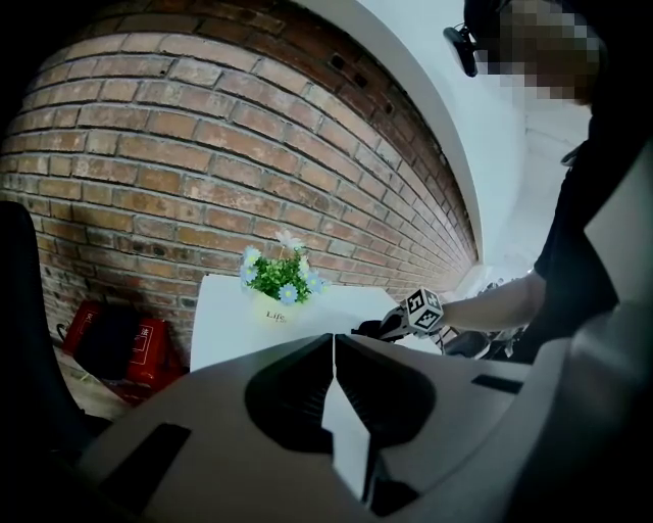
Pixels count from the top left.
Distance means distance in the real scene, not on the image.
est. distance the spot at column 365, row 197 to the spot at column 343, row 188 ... 92 mm
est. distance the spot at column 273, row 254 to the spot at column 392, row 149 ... 497 mm
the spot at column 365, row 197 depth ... 471 mm
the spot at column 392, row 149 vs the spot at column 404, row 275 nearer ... The spot at column 392, row 149
